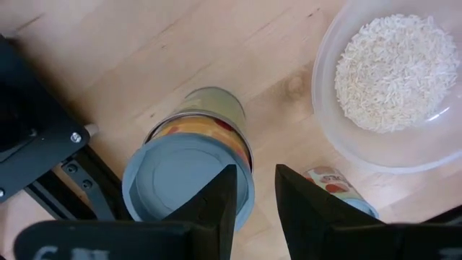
How far to go forward till I'm level with the can at (326, 177)? Reply in plain English.
Answer:
The can at (326, 177) is 10.2 cm ahead.
L/R offset to the bowl at (411, 150) from the tips? Reply in plain English.
Answer:
Probably 16.9 cm to the right.
Calculate the gripper-frame translation, excluding approach, that aligns the gripper with the can at (326, 177). Reply in plain English.
Answer:
Move the gripper 8.0 cm to the right and 6.3 cm down.
Compute the distance along the gripper's forward axis from the finger tips to the bowl at (411, 150). Reply in plain English.
Answer:
Something like 11.7 cm.
